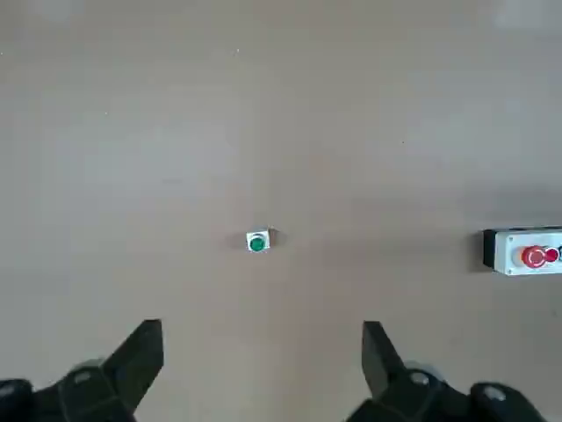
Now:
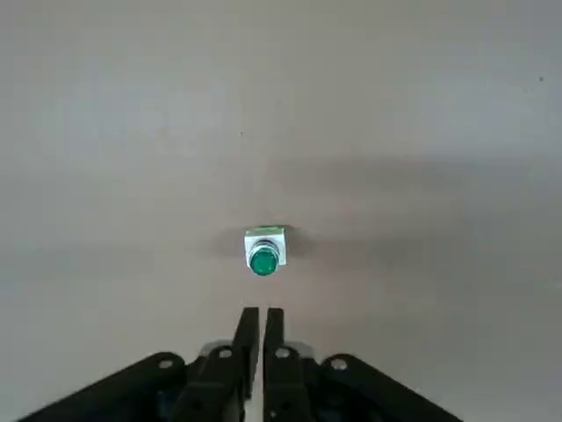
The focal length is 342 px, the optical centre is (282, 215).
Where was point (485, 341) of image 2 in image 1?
[392, 293]
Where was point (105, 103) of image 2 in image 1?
[169, 165]
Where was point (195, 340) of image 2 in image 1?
[219, 299]
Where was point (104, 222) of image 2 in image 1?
[167, 231]
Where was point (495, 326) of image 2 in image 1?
[397, 283]
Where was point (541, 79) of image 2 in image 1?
[402, 142]
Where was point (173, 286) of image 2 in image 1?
[206, 266]
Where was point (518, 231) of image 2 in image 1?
[402, 226]
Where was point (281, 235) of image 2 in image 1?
[266, 231]
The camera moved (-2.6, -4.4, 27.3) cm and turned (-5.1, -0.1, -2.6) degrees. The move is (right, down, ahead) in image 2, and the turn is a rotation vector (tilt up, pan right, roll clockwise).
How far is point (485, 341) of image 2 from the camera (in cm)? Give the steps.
Same point in image 1: (392, 293)
Lens distortion: small
Corrected for the turn = (392, 293) rotated by (5.1, 0.1, 2.6) degrees = (388, 266)
Shift in x = 388 - 485 = -97 px
Pixels from centre = 388 - 282 = 106 px
Depth = (focal length * move right - pixels from centre * move ahead) / shift = (342 * (-2.6) - 106 * 27.3) / (-97) = (-889.2 - 2893.8) / (-97) = -3783 / (-97) = 39.0 cm
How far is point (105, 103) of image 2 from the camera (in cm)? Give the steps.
Same point in image 1: (169, 165)
Lens distortion: small
Corrected for the turn = (169, 165) rotated by (5.1, 0.1, 2.6) degrees = (171, 128)
Shift in x = 171 - 105 = 66 px
Pixels from centre = 171 - 282 = -111 px
Depth = (focal length * move right - pixels from centre * move ahead) / shift = (342 * (-2.6) - (-111) * 27.3) / 66 = (-889.2 - (-3030.3)) / 66 = 2141.1 / 66 = 32.4 cm
